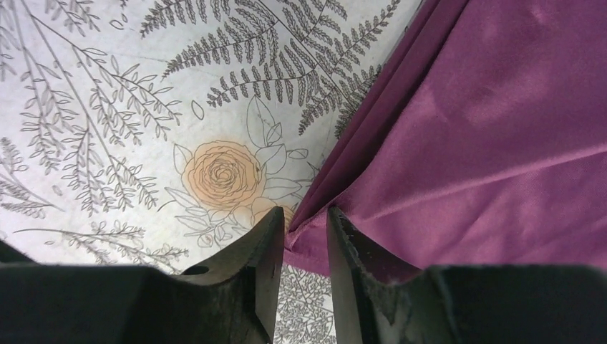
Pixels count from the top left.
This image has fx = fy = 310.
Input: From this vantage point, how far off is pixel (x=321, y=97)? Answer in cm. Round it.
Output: approximately 15 cm
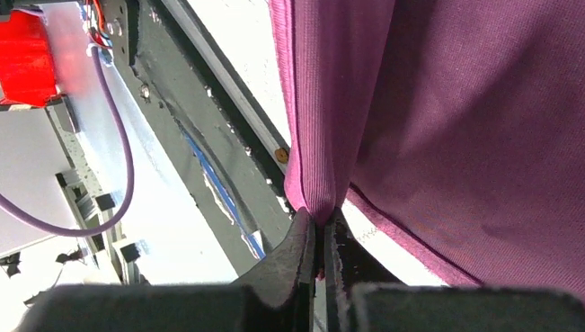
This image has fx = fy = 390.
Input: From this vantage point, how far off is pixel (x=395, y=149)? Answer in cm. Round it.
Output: approximately 15 cm
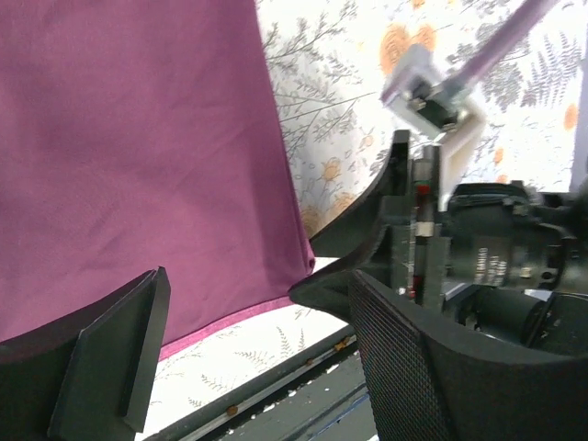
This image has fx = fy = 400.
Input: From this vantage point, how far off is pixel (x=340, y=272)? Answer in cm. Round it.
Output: approximately 25 cm
